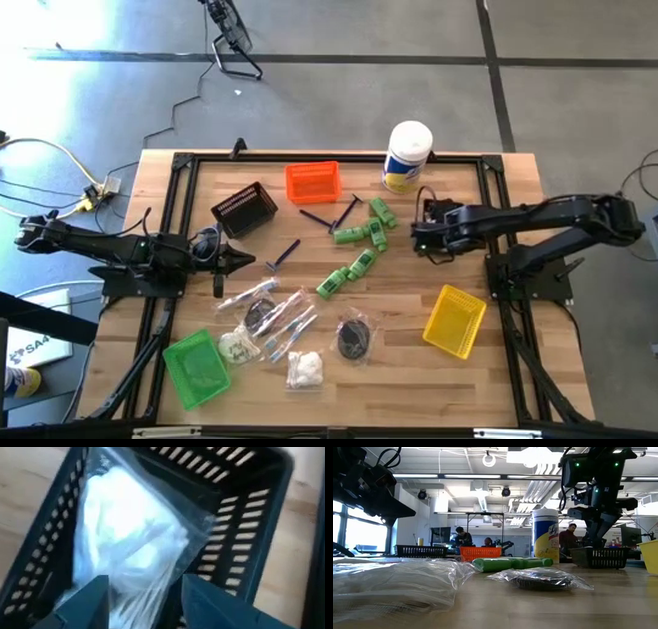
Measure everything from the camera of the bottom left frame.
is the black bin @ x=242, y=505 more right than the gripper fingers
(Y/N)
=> Y.
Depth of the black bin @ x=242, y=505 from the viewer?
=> 18.2 cm.
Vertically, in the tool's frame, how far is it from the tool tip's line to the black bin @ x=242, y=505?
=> Up: 0.7 cm.
